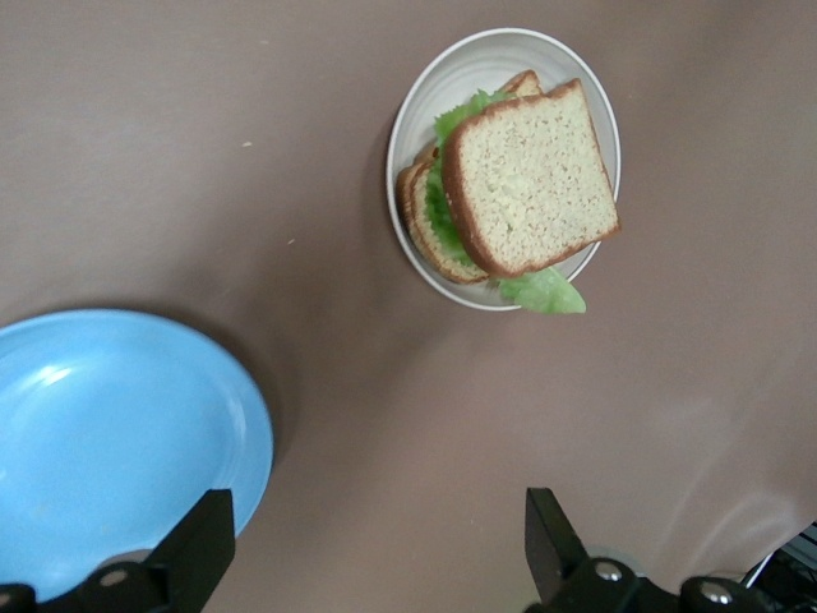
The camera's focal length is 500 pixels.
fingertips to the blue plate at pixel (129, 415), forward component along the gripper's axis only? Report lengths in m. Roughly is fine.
Approx. 0.15m.
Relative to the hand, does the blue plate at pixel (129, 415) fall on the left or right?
Left.
